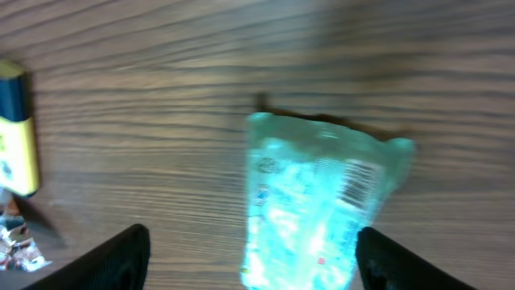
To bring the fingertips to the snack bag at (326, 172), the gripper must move 3.6 centimetres right, 0.3 centimetres up and 4.2 centimetres forward.
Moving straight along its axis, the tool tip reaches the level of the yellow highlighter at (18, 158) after 9.5 centimetres.
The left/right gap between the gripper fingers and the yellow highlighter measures 17.4 centimetres left.
